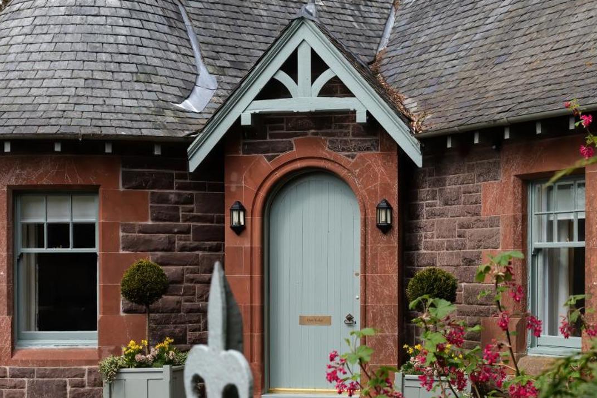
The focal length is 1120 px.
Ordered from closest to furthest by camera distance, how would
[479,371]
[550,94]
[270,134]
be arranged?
1. [479,371]
2. [550,94]
3. [270,134]

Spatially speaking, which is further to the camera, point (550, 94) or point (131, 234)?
point (131, 234)

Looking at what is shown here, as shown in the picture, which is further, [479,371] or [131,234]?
[131,234]

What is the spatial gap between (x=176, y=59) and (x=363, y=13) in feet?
10.0

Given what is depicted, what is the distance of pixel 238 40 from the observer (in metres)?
14.4

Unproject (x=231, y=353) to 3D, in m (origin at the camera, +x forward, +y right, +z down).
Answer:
(2.33, -0.14, 0.32)

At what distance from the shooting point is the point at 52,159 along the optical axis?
12294mm

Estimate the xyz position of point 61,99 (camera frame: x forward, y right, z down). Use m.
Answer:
(12.40, -2.59, -1.09)

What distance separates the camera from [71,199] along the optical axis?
12589 millimetres

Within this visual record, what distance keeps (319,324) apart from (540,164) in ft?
10.6

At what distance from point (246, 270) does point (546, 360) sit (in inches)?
140

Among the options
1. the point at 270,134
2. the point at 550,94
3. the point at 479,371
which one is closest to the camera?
the point at 479,371

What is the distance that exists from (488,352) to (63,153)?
745cm

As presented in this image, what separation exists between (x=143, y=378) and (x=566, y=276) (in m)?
4.48

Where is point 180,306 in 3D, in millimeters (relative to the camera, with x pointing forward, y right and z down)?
(12554, -1302, 1187)

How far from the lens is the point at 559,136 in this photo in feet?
33.4

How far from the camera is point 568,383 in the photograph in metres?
2.86

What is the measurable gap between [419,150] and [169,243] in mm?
3115

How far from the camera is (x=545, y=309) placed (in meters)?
10.7

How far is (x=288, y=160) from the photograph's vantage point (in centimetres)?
1221

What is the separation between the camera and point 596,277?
384 inches

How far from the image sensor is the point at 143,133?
12.1 meters
